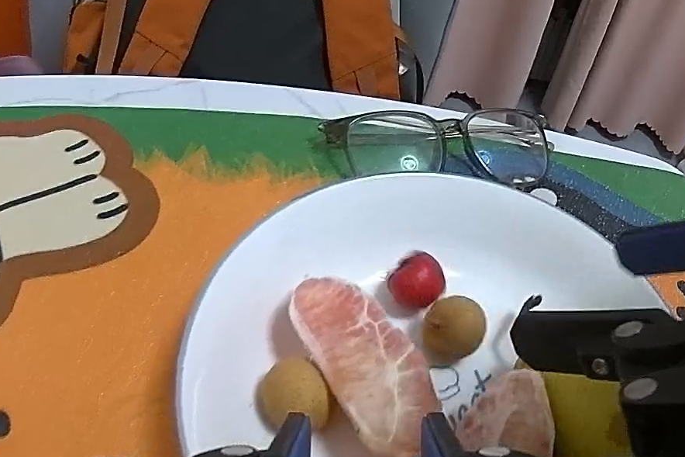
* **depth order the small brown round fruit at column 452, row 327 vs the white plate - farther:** white plate
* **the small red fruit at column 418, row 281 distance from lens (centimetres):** 23.6
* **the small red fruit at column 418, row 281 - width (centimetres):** 2.4
